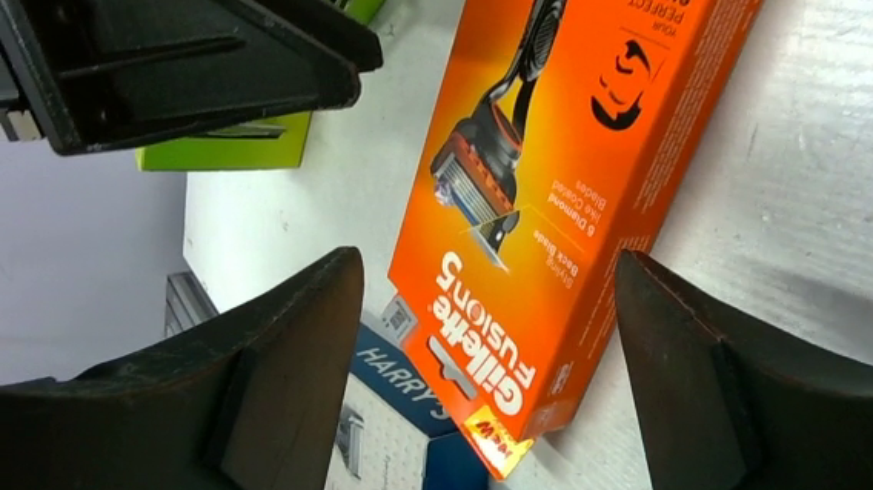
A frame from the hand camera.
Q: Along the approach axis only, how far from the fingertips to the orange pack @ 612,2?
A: 6.9 centimetres.
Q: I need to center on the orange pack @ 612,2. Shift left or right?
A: I'd say right.
